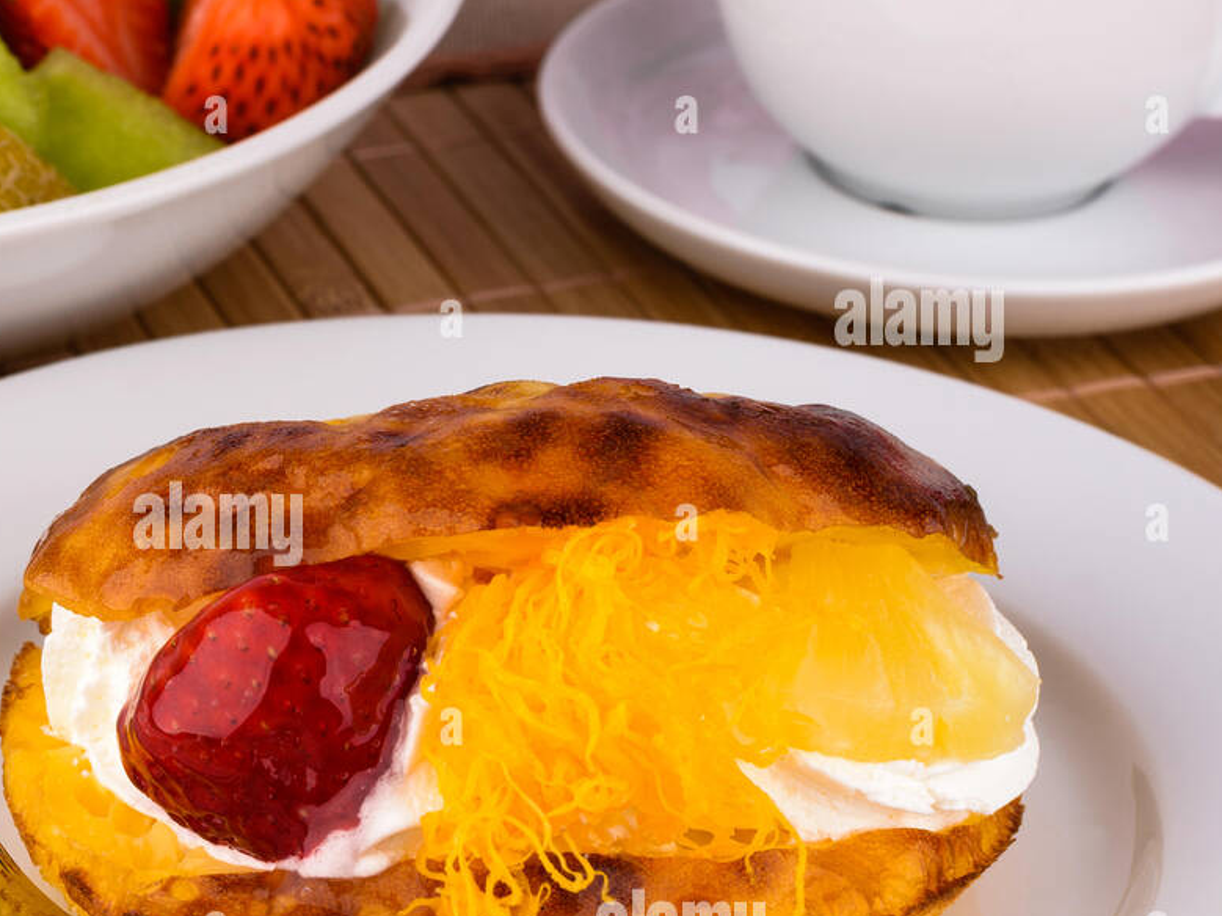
more distant of the silver fork / the green honeydew melon cube near (109, 126) - The green honeydew melon cube
the strawberry near (278, 703) camera depth - 379 mm
more distant: the golden brown pastry near (516, 714) or pixel (360, 378) - Pixel (360, 378)
the golden brown pastry near (516, 714) distance from pixel (498, 794) - 10 mm
the strawberry near (278, 703)–the green honeydew melon cube near (109, 126) distance - 191 mm
dist the silver fork near (8, 915) to pixel (672, 497) - 97 mm
estimated depth of pixel (672, 497) - 385 mm
farther of pixel (554, 198) and pixel (498, 794) - Pixel (554, 198)
